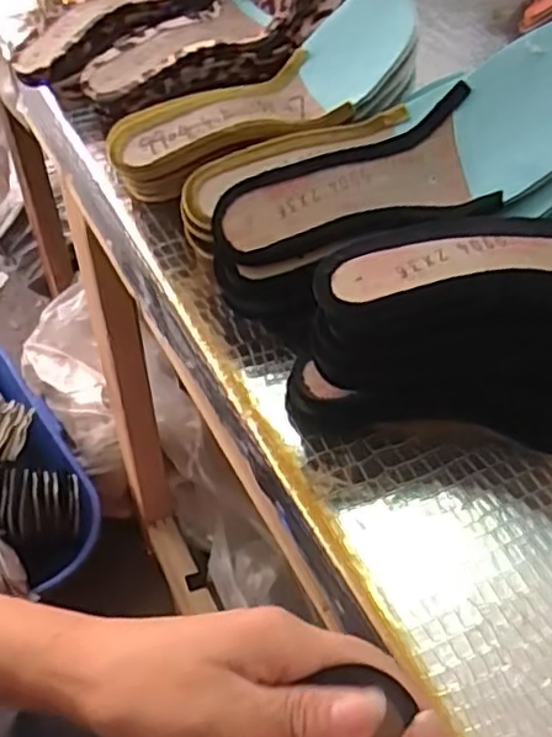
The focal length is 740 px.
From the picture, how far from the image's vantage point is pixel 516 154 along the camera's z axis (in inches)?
16.75

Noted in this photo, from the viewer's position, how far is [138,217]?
529 millimetres

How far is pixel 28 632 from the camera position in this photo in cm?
28.2

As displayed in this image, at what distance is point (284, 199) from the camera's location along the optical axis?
0.440 m

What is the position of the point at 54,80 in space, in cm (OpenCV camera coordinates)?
(-17.2, -22.2, 59.6)

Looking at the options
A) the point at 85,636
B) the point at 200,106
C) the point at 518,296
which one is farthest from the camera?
the point at 200,106

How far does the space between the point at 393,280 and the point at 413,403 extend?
0.074 meters

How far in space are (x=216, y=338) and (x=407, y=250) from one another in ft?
0.452

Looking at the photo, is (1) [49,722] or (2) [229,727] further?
(1) [49,722]

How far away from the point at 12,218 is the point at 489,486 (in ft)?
3.372

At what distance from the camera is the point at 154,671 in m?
0.255

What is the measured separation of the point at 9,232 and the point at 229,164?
840 mm

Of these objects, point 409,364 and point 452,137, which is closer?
point 409,364

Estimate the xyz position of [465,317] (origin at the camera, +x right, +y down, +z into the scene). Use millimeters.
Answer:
(92, -24, 365)

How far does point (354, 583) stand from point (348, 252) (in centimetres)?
16.6

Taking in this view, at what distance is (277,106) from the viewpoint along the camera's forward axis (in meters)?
0.528

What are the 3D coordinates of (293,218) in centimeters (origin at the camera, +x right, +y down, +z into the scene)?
(1.0, -8.6, 43.6)

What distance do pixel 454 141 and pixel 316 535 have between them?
0.804 feet

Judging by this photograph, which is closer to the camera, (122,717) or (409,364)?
(122,717)

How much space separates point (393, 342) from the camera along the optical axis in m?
0.378

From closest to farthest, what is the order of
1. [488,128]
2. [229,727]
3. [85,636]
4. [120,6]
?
[229,727] → [85,636] → [488,128] → [120,6]

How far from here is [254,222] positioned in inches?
17.42

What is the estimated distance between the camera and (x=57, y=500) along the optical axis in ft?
3.238
